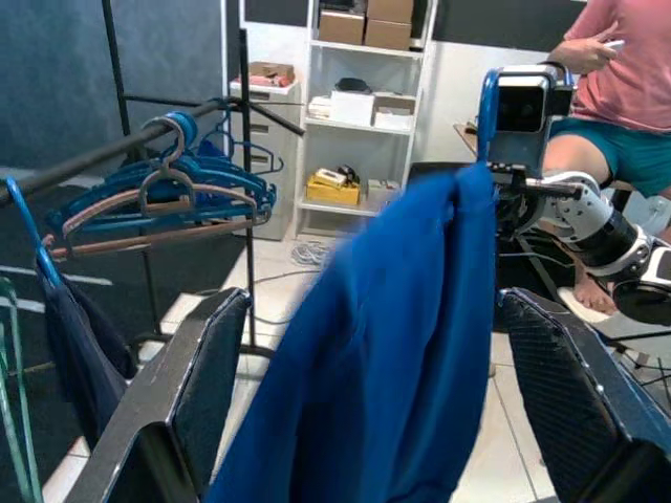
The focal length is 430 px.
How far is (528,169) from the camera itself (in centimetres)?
32.9

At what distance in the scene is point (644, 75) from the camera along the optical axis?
3.280 ft

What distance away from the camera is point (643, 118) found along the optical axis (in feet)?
3.39

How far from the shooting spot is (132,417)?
0.220ft

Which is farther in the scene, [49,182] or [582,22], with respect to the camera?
[582,22]

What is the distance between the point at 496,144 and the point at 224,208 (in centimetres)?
51.7

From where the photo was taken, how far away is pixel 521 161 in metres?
0.33

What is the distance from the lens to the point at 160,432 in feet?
0.21

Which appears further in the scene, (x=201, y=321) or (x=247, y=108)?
(x=247, y=108)

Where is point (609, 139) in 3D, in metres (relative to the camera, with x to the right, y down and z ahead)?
(0.710, -0.280, 1.079)

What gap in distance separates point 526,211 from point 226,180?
53.7cm

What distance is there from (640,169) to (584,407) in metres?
1.28

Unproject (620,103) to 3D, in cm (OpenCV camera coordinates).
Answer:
(71.0, -36.1, 103.9)

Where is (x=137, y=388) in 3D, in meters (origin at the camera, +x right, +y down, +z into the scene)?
(-0.034, 0.024, 0.072)

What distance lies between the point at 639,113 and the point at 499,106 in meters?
0.98

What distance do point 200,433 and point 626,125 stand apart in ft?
4.23

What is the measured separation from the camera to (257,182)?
784mm

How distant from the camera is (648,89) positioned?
39.66 inches

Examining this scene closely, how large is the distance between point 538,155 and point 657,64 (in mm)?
970

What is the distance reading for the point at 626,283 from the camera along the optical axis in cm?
41.7

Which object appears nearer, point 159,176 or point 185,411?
point 185,411

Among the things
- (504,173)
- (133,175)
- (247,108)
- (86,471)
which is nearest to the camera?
(86,471)

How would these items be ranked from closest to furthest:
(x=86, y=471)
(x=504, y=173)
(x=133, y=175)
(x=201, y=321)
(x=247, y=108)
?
(x=86, y=471), (x=201, y=321), (x=504, y=173), (x=133, y=175), (x=247, y=108)
